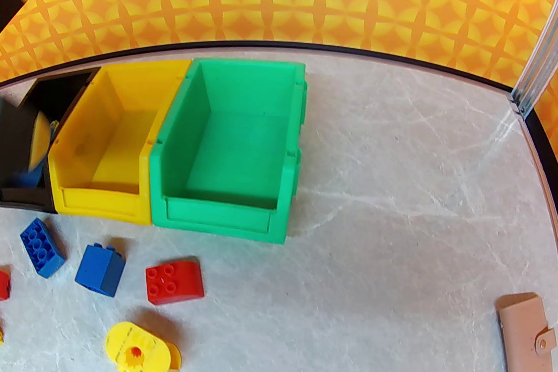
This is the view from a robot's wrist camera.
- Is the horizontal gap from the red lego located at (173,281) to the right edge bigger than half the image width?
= yes
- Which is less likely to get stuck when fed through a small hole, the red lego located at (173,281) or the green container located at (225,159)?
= the red lego
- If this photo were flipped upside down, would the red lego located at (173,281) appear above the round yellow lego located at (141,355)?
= no
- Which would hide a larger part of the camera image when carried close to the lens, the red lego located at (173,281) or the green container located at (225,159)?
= the green container
